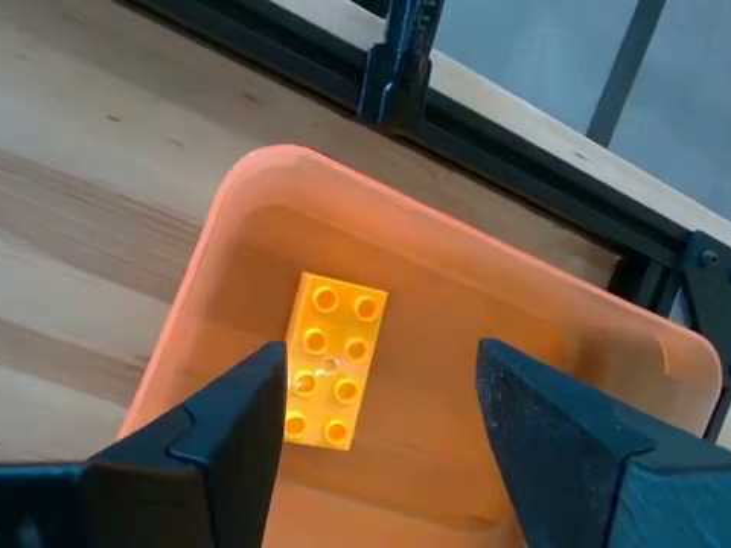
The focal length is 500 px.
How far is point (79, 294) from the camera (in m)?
0.19
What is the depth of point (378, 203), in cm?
15.9
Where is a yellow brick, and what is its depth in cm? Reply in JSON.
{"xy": [334, 364], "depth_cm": 18.6}
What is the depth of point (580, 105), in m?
1.22
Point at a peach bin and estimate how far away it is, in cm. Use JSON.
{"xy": [232, 274], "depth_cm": 19.8}
